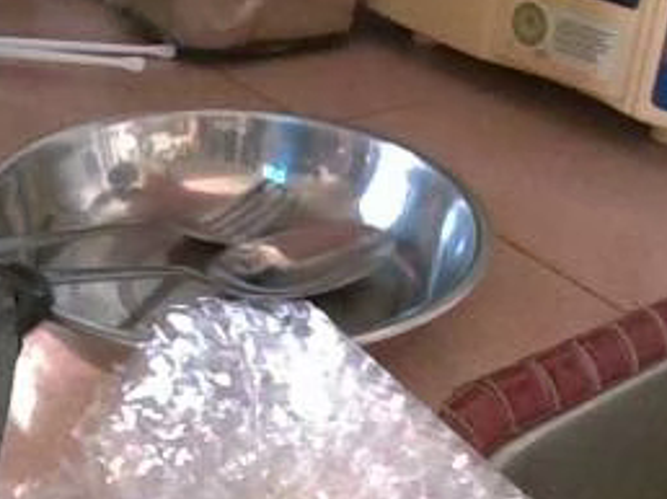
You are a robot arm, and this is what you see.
- Depth-wise, which is further back, the surface at (241, 148) or the surface at (190, 42)?
- The surface at (190, 42) is the farther one.
- What's the spatial distance between the surface at (190, 42) and the surface at (192, 63)?
- I get 1.4 cm.
- the camera and the surface at (329, 135) more than 28 cm apart?
- yes
- How far is the surface at (192, 63) from where the picture was taken?
- Roughly 54.1 cm.
- Can you tell if the surface at (570, 327) is closer to the camera than the surface at (213, 376)?
- no
- Quick one: depth of the surface at (76, 244)?
- 34.9 cm or so.
